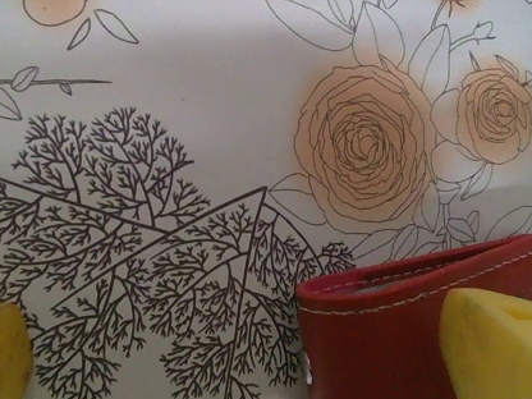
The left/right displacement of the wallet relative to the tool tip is 0.026m right.
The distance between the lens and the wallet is 0.093m.
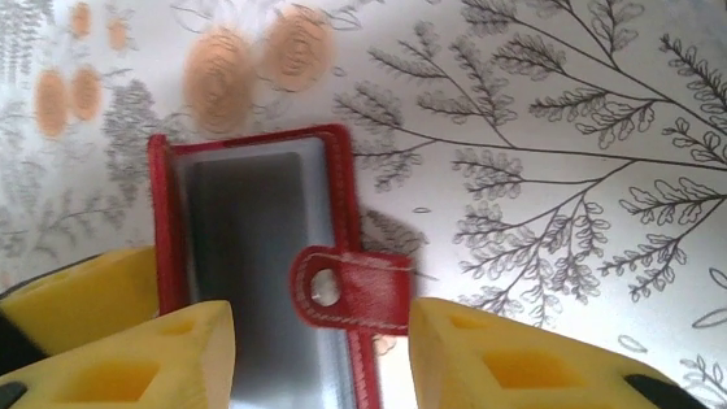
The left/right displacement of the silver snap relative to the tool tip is 0.002m right.
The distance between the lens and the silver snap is 0.150m.
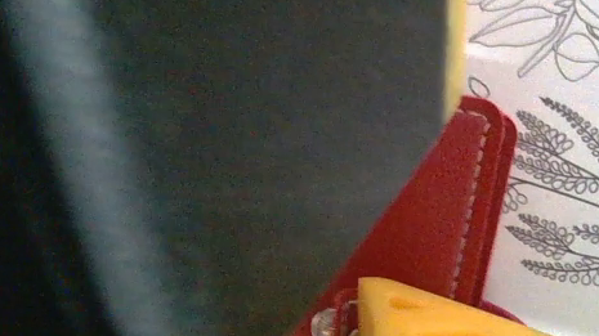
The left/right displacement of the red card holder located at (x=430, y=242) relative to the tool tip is 0.020m right.
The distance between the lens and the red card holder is 0.092m.
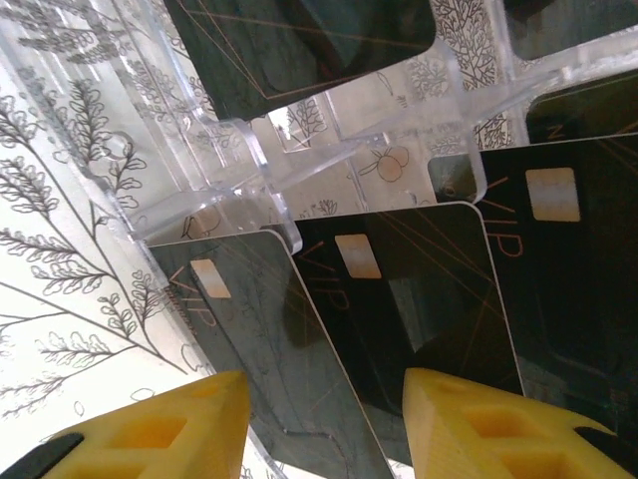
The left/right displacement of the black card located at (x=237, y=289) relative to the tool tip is 0.022m left.
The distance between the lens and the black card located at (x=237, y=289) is 0.096m.
